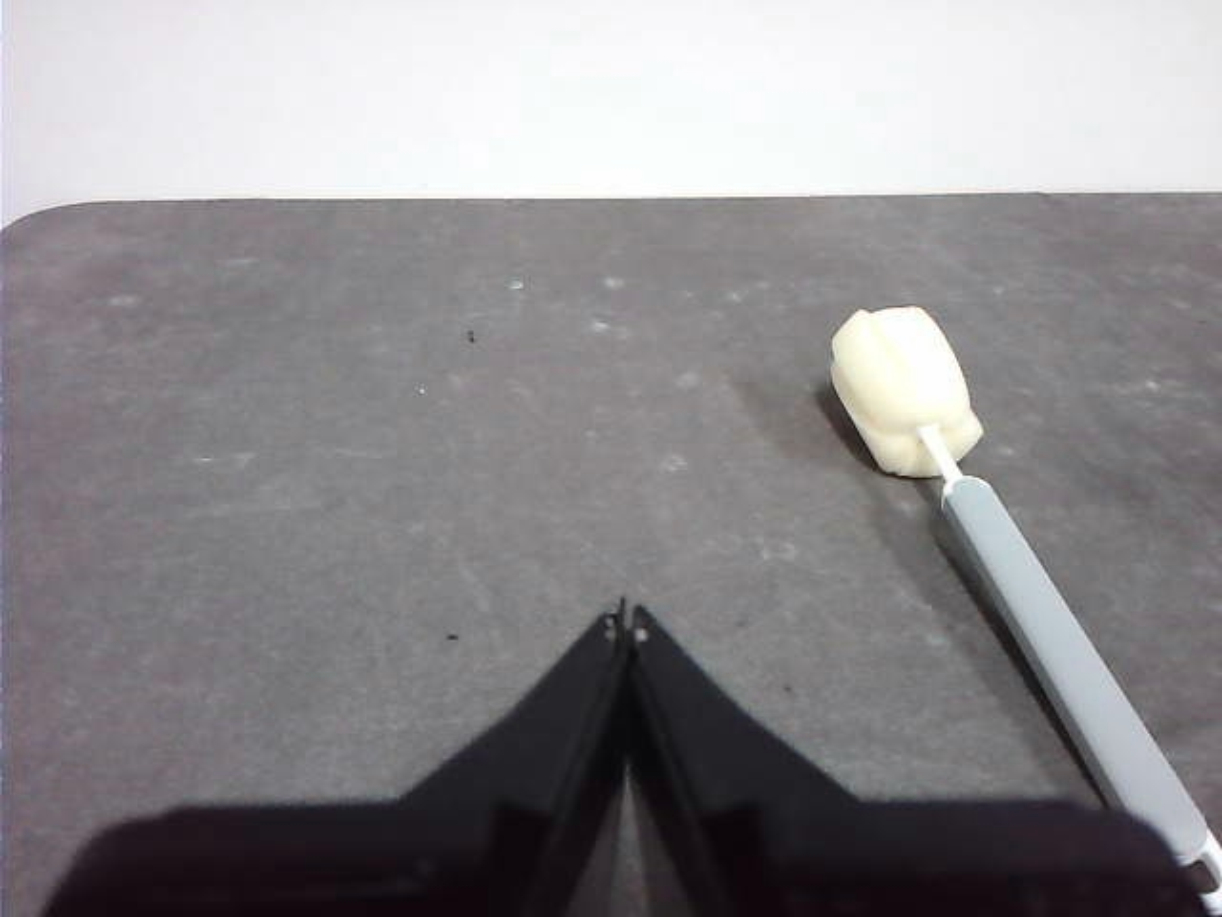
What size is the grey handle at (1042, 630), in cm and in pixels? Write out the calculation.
Physical size ≈ 14.6 cm
Opposite edges: (949, 484), (1190, 861)
Size in pixels = sqrt((1190 - 949)^2 + (861 - 484)^2) = 447 px
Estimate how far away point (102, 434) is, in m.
0.391
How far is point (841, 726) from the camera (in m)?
0.268
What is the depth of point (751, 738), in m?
0.090
